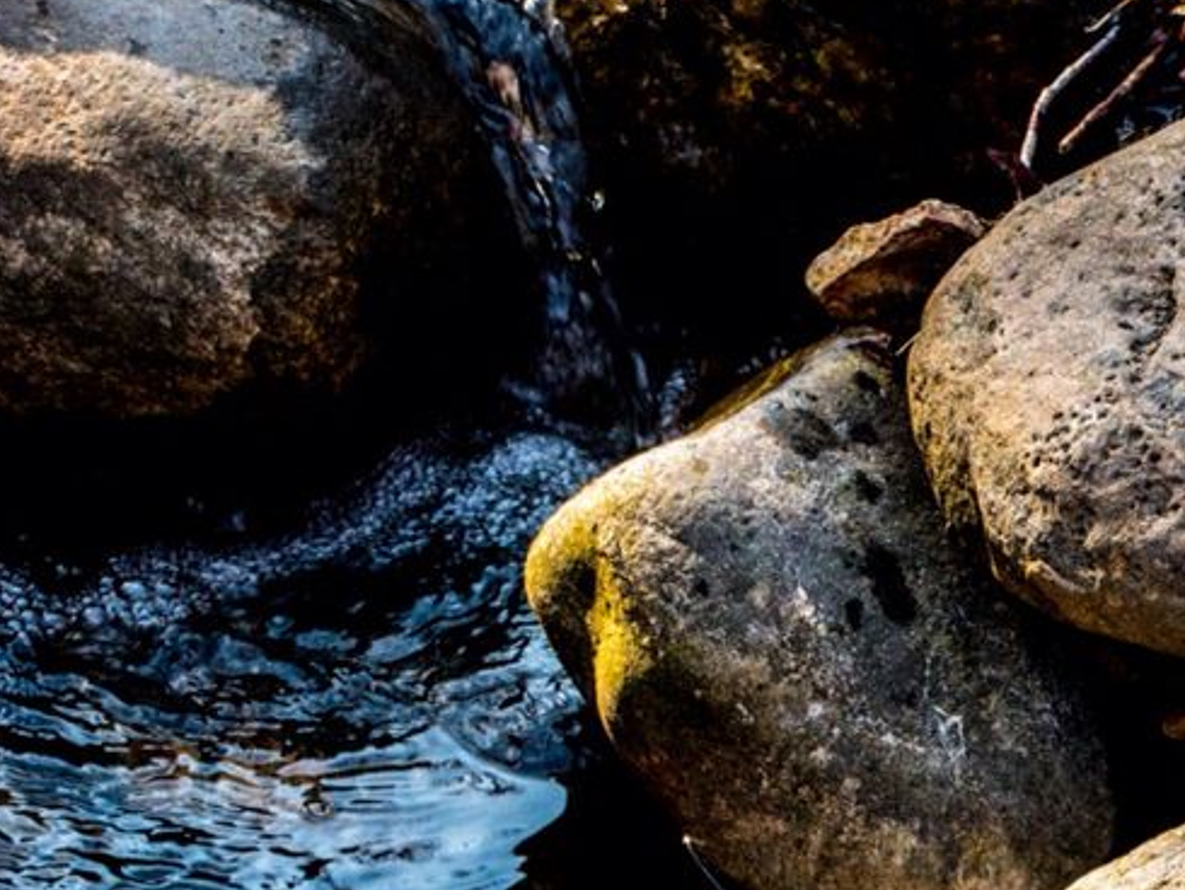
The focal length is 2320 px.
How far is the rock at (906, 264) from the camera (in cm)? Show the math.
Opposite edges: (942, 200), (838, 328)
Real span ≈ 29.8 cm
Apparent span = √((942 − 838)² + (328 − 200)²) = 165 px
Distance = focal length × real span / apparent span = 2320 × 29.8 / 165 = 419.0 cm
